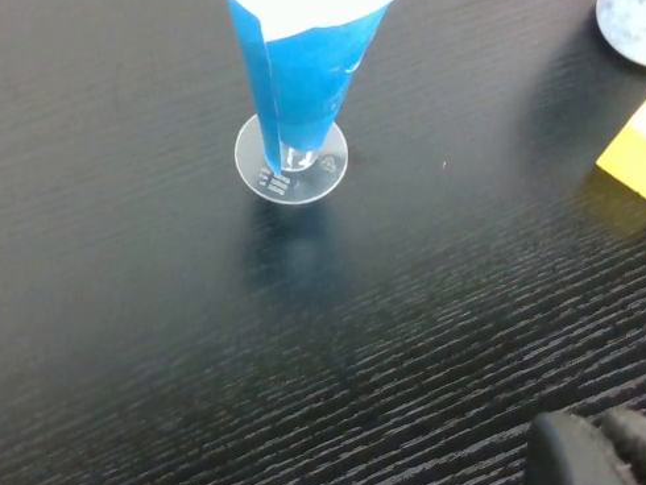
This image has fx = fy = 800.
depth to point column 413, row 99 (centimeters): 40.3
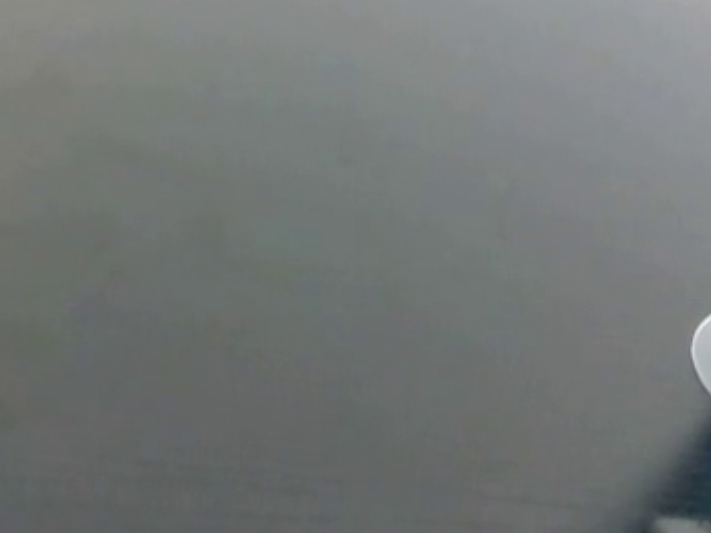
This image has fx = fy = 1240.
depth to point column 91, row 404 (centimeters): 27.5
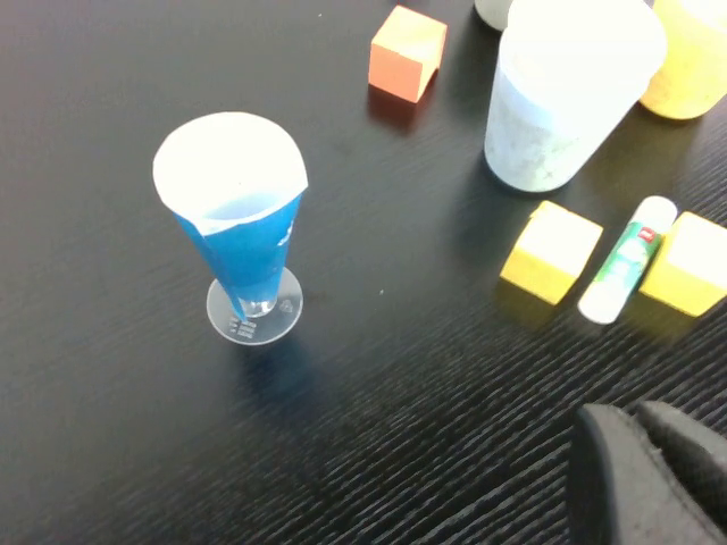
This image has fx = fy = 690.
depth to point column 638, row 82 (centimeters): 34.8
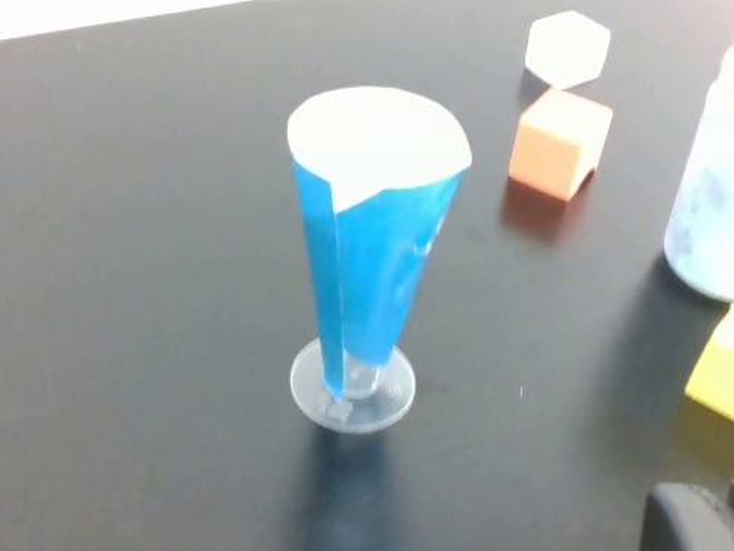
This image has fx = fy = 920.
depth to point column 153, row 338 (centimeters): 40.5
